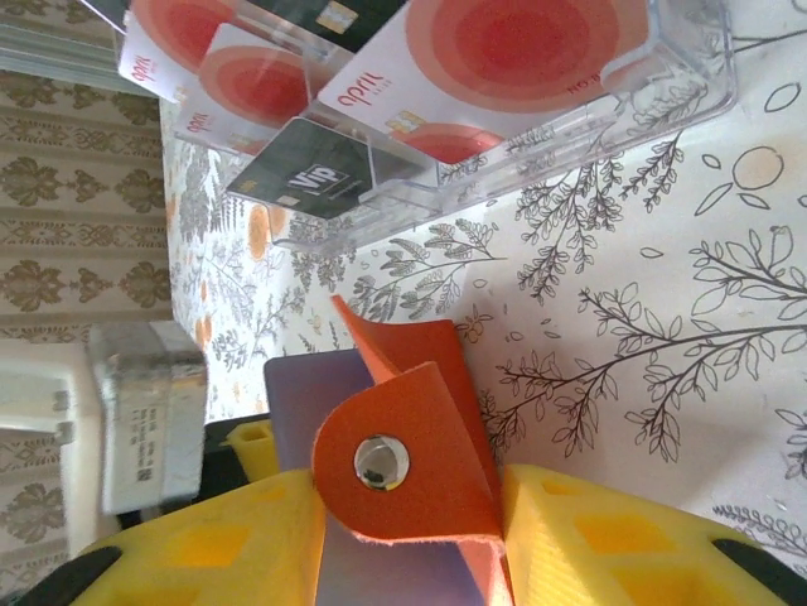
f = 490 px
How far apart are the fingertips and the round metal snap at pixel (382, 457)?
approximately 1.1 cm
